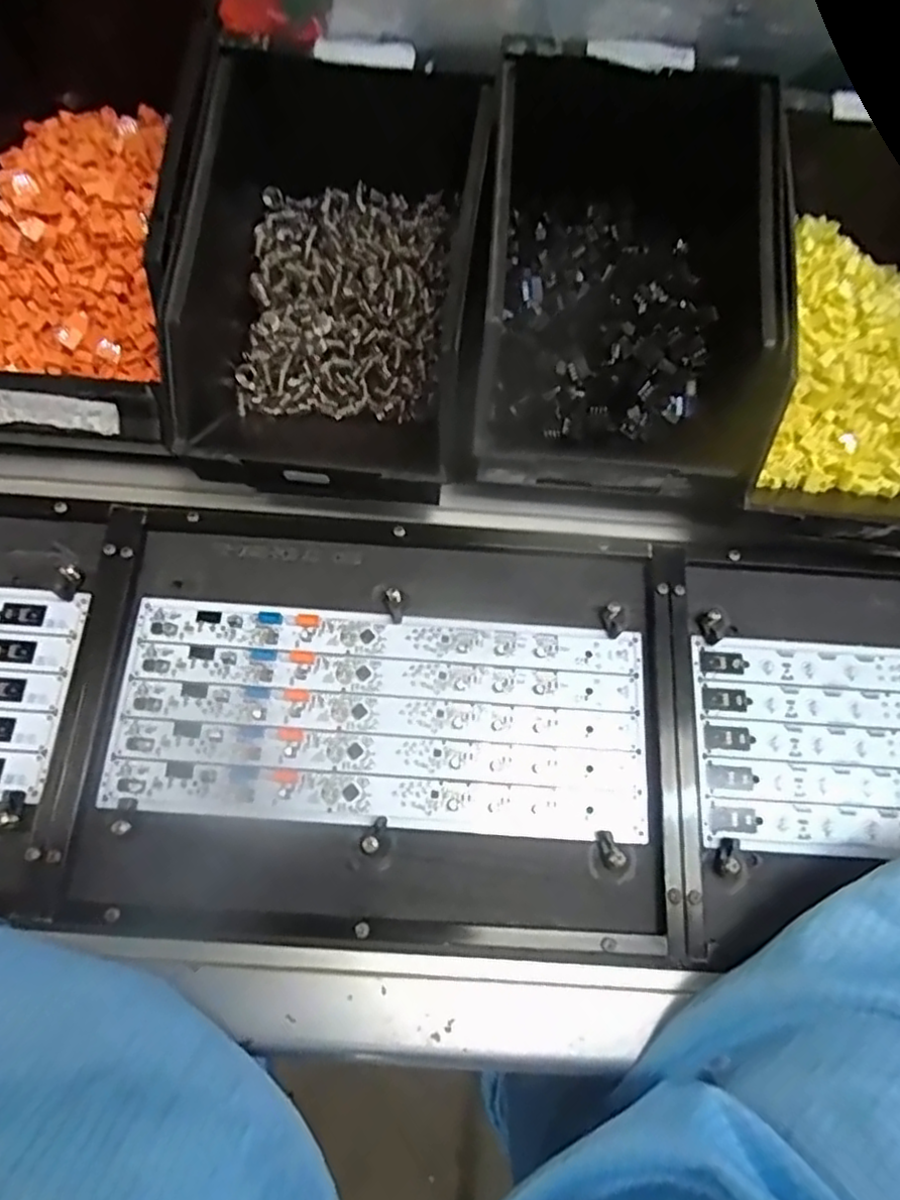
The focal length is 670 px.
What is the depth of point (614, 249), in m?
0.331
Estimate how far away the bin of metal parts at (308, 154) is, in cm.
38.9
